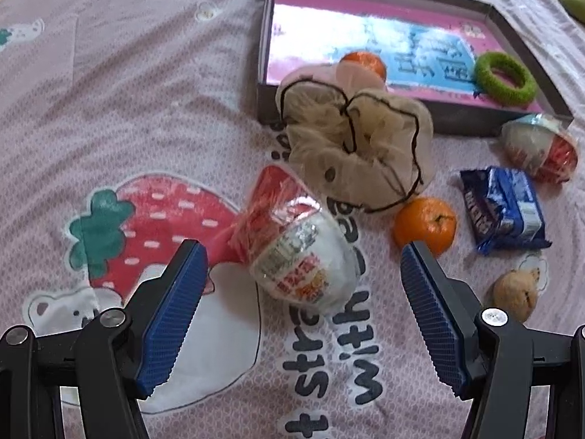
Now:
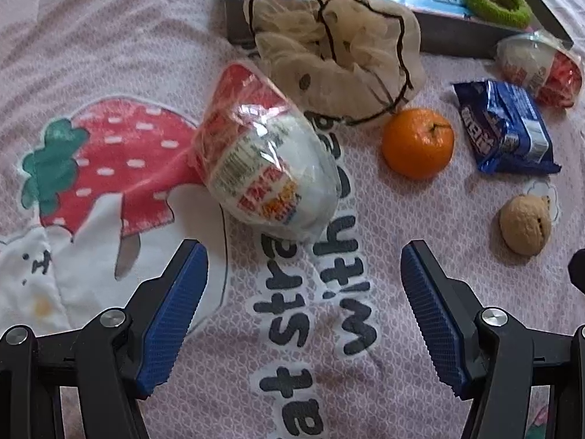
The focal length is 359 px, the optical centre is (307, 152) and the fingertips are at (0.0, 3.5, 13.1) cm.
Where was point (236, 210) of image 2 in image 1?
[272, 289]
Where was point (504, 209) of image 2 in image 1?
[497, 283]
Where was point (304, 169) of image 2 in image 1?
[331, 261]
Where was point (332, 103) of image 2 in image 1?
[352, 192]
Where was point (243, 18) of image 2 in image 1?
[274, 107]
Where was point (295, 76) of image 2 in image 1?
[321, 167]
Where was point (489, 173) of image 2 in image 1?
[486, 251]
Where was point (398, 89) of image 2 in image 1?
[410, 183]
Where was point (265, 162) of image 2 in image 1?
[300, 257]
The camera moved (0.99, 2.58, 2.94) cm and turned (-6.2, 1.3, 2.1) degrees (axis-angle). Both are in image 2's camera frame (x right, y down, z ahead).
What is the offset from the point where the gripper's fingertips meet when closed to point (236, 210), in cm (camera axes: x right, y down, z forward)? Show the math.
In image 1: (272, 289)
Lens distortion: too large to triangulate
Estimated depth ~ 13.5 cm
Right of the camera = (x - centre x) * depth / focal length = (236 - 307) * 13.5 / 359 = -2.7 cm
Down from the camera = (y - centre y) * depth / focal length = (210 - 152) * 13.5 / 359 = 2.2 cm
From the fingertips = (right, down, depth) - fingertips = (-2.7, 2.2, 13.5) - (0.0, 3.5, 13.1) = (-2.7, -1.3, 0.4) cm
Between the fingers? maybe
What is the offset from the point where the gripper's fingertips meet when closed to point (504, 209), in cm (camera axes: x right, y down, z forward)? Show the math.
In image 1: (497, 283)
Lens distortion: too large to triangulate
Estimated depth ~ 17.3 cm
Right of the camera ~ 10.8 cm
Down from the camera ~ 3.1 cm
From the fingertips = (right, down, depth) - fingertips = (10.8, 3.1, 17.3) - (0.0, 3.5, 13.1) = (10.8, -0.4, 4.2) cm
Between the fingers? no
